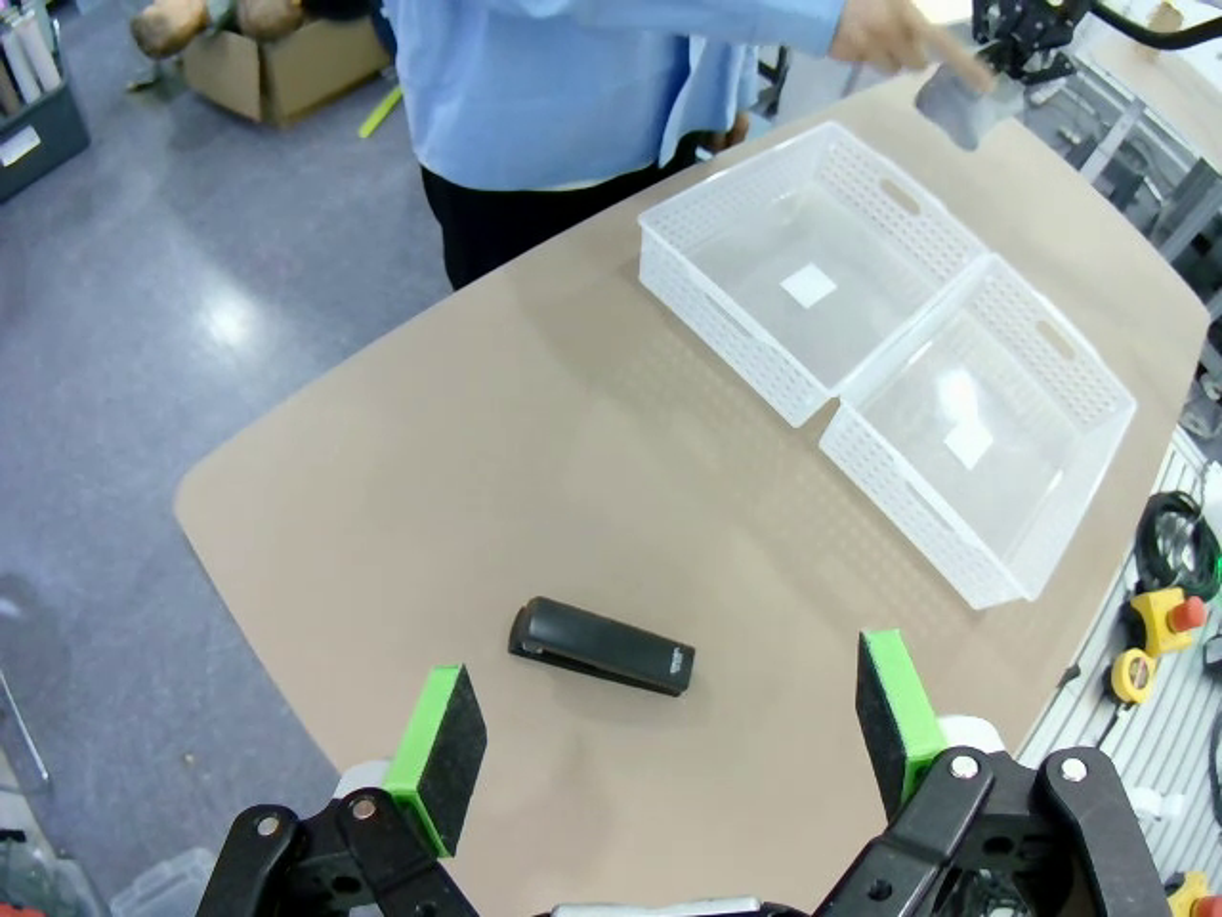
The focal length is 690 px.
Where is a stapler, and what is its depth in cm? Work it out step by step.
Location: (602, 648)
Edges: (515, 622), (691, 671)
Apparent size = sqrt((691 - 515)**2 + (671 - 622)**2) = 183 px
Real size ~ 11.7 cm
Depth = focal length * real size / apparent size = 690 * 11.7 / 183 = 44.1 cm
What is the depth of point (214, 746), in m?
1.140
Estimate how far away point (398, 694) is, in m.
0.428
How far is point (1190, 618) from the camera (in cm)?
58.5
